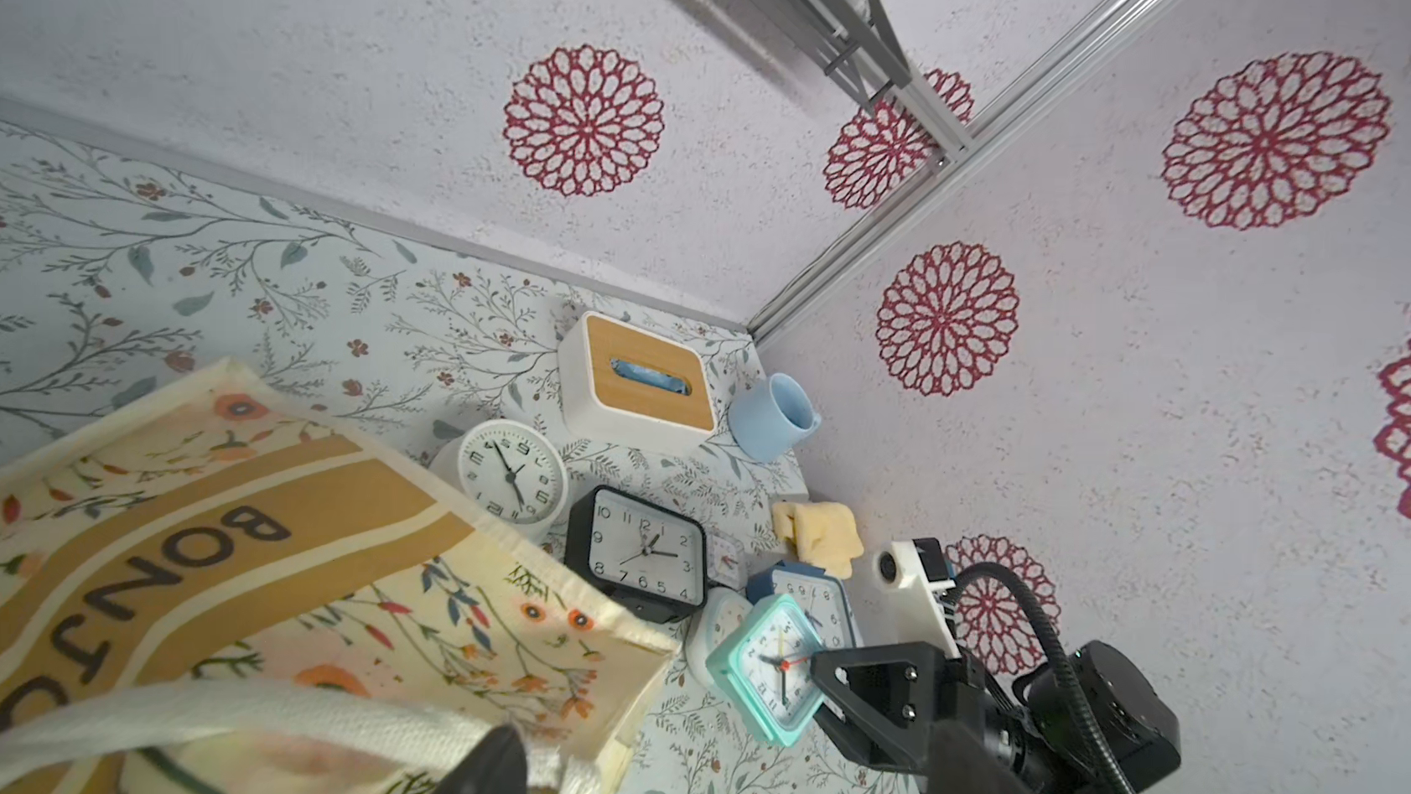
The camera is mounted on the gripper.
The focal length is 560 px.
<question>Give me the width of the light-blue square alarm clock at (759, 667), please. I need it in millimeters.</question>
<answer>Something like 65 mm.</answer>
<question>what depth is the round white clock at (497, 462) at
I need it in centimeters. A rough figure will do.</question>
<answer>The depth is 49 cm.</answer>
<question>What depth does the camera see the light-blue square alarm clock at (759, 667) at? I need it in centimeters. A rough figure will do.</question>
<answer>32 cm or so.</answer>
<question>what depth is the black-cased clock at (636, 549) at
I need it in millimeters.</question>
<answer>Roughly 564 mm.</answer>
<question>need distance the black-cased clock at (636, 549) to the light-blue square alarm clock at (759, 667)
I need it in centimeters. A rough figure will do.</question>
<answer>Straight line: 27 cm.</answer>
